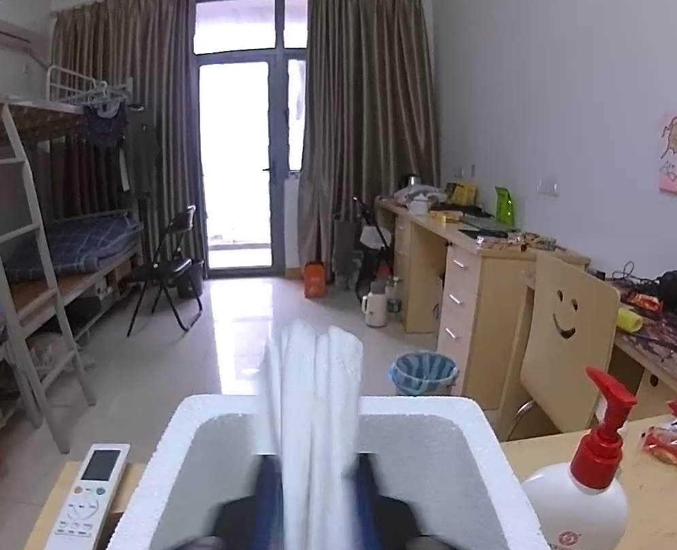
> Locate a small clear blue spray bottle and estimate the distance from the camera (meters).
The camera can't see the small clear blue spray bottle from here.
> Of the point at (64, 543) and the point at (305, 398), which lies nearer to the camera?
The point at (305, 398) sits closer.
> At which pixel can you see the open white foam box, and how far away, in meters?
(452, 490), 0.19 meters
